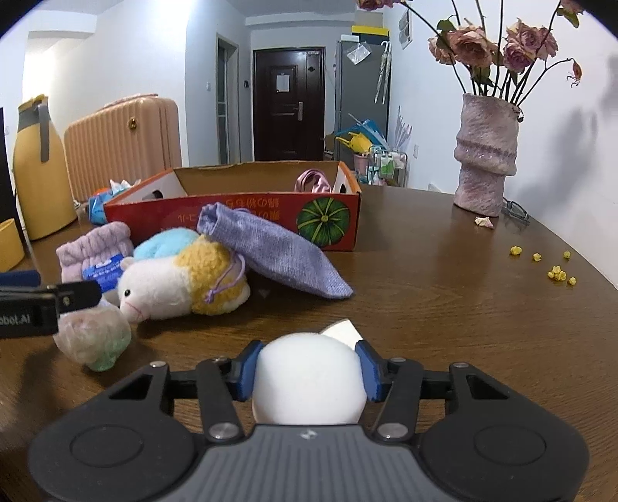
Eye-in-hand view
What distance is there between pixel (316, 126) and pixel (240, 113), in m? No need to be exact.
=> 1.22
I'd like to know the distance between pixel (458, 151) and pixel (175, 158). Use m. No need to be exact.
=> 0.63
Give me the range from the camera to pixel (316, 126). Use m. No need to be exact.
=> 4.15
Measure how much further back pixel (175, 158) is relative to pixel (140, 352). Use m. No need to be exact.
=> 0.40
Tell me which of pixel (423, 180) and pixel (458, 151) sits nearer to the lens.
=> pixel (458, 151)
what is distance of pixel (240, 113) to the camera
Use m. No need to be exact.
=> 3.69
